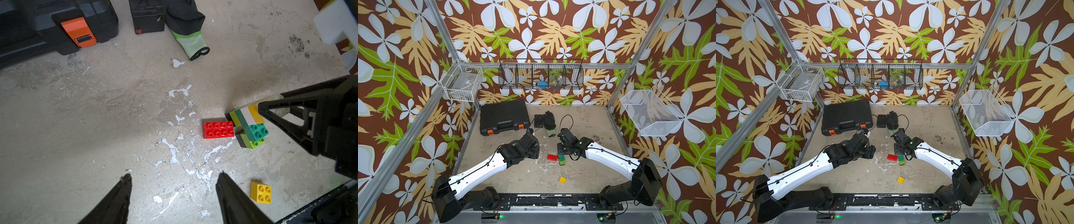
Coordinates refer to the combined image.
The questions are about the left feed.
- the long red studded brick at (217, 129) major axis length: 68mm
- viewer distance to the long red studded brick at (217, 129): 265mm
